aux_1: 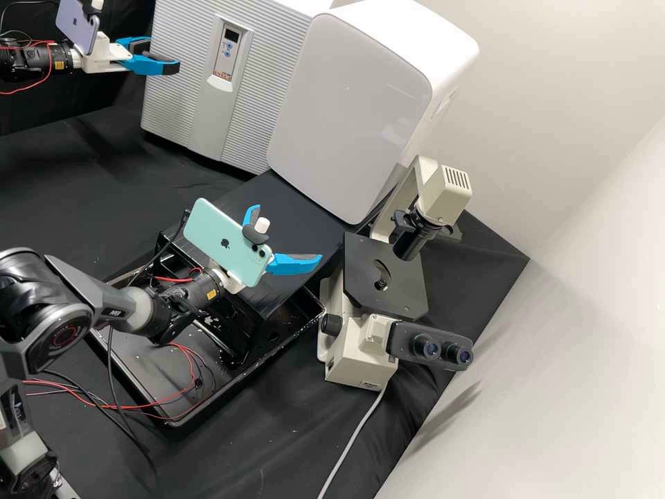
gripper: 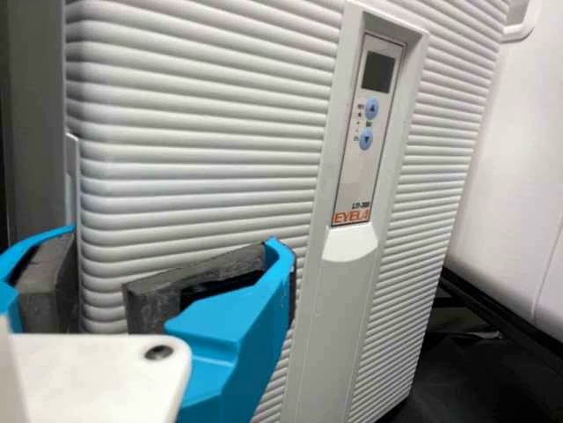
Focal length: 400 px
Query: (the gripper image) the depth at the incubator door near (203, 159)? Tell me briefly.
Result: The depth is 18.0 centimetres.
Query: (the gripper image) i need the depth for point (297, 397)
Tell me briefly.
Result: Somewhere near 28.0 centimetres.
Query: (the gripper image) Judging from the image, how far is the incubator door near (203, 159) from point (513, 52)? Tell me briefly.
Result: Roughly 30.1 centimetres.
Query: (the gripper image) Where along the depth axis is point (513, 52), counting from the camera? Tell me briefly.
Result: 33.6 centimetres.
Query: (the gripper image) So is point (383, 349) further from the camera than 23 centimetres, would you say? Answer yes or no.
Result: Yes.
